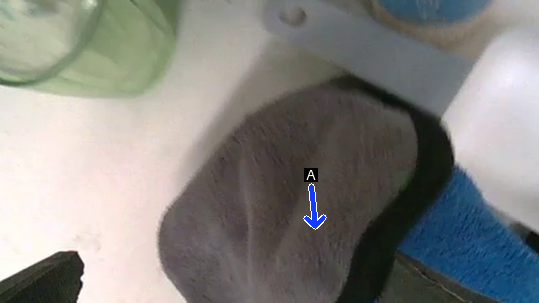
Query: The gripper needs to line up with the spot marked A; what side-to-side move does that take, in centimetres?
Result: 3.6 centimeters to the right.
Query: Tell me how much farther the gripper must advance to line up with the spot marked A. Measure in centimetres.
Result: ~2.7 centimeters.
